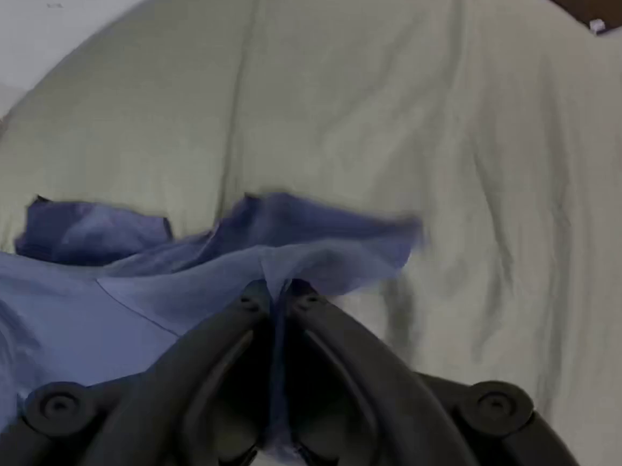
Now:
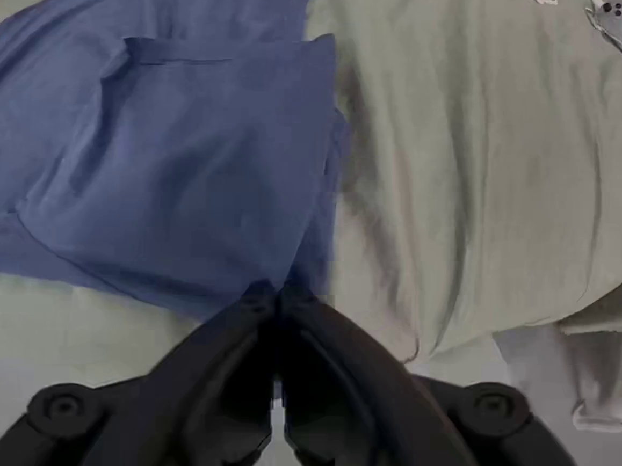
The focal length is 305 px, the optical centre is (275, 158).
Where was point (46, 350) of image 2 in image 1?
out of view
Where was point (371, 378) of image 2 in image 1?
on the gripper
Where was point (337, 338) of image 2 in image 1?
on the gripper
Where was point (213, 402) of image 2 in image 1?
on the gripper
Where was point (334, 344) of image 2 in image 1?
on the gripper
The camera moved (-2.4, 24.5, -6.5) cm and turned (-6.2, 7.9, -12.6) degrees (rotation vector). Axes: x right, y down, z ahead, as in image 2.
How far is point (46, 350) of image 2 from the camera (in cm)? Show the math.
Same point in image 1: out of view, so can't triangulate
Depth ≈ 13.0 cm
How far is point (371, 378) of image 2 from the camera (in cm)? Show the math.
Same point in image 1: it moves with the camera, so can't triangulate
Depth ≈ 5.4 cm
